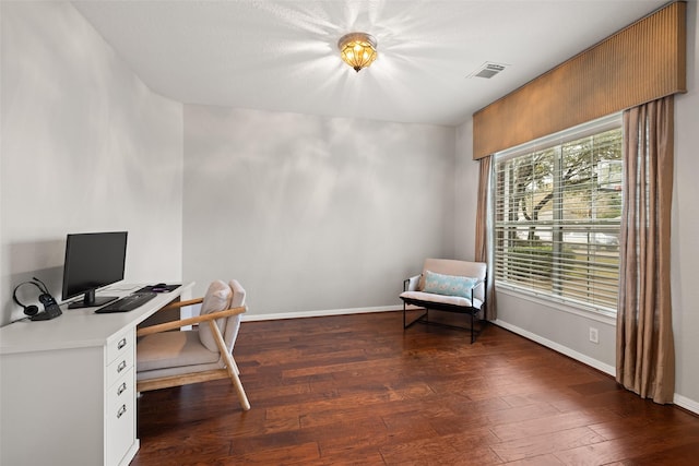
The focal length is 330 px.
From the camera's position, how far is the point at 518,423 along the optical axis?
2.07 metres

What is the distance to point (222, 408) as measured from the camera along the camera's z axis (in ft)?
7.28

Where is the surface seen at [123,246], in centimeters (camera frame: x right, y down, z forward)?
(-170, 10, 247)

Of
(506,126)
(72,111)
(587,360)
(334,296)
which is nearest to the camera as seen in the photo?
(72,111)

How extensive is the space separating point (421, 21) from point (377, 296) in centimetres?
332

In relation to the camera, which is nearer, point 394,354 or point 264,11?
point 264,11

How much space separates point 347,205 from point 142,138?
2.45 meters

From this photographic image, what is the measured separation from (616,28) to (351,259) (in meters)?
3.44

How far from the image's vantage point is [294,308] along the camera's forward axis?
14.3ft

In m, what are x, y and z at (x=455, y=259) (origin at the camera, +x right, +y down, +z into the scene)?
(1.57, 0.39, 4.81)

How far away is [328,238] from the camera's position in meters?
4.43

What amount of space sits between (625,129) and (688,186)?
1.99 ft

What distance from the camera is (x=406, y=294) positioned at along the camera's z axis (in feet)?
12.6

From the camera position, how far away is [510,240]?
156 inches

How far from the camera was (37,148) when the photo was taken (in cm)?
191

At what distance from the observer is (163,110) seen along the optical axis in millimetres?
3688

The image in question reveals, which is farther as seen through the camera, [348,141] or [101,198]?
[348,141]

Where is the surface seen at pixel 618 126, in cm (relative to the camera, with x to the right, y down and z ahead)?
(223, -88, 271)

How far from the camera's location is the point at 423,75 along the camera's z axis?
3.21 meters

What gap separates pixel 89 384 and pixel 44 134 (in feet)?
4.98

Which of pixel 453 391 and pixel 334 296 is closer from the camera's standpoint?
pixel 453 391

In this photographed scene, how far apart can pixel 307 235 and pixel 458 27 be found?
9.30 ft

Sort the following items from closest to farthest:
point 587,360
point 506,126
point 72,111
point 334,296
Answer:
point 72,111
point 587,360
point 506,126
point 334,296
